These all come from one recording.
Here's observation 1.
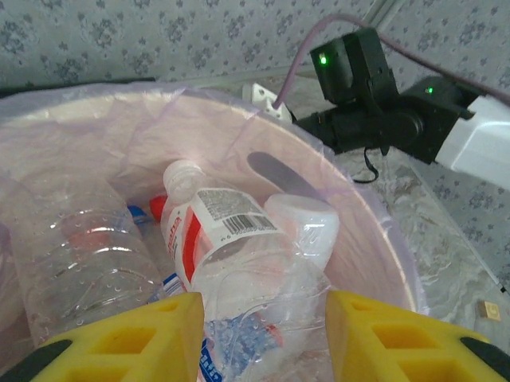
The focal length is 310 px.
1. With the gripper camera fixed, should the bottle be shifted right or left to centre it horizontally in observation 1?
Right
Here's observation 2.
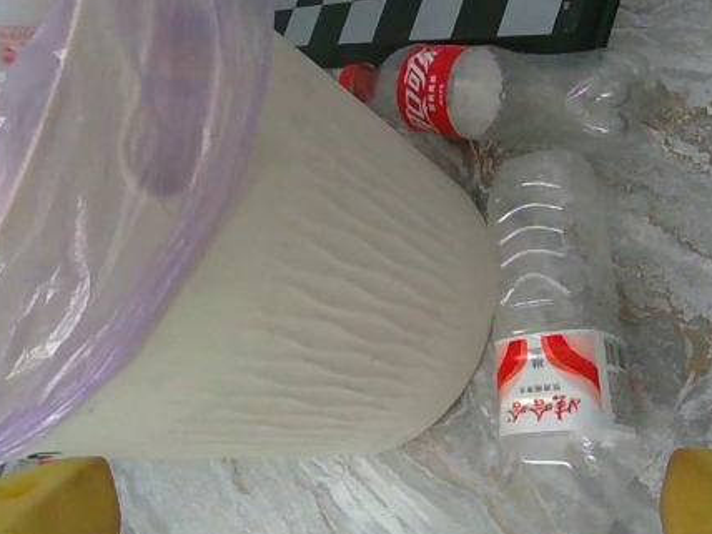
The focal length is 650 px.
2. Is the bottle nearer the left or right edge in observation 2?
Right
